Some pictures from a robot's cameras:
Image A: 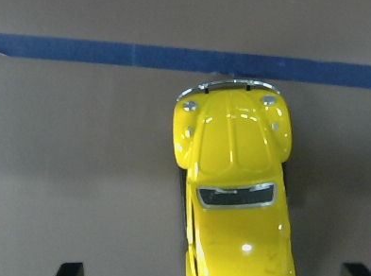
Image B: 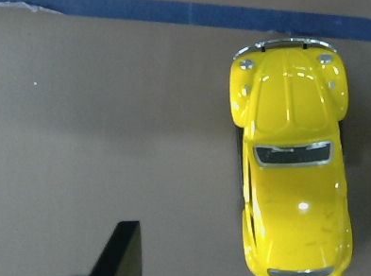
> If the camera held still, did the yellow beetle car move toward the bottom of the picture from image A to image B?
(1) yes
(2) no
2
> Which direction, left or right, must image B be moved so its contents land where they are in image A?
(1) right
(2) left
2
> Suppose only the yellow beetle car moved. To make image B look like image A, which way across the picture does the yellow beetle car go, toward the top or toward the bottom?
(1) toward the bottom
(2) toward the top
1
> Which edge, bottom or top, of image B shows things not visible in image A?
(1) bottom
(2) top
1
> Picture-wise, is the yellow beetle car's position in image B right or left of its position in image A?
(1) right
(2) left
1
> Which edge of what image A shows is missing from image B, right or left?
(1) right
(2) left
1
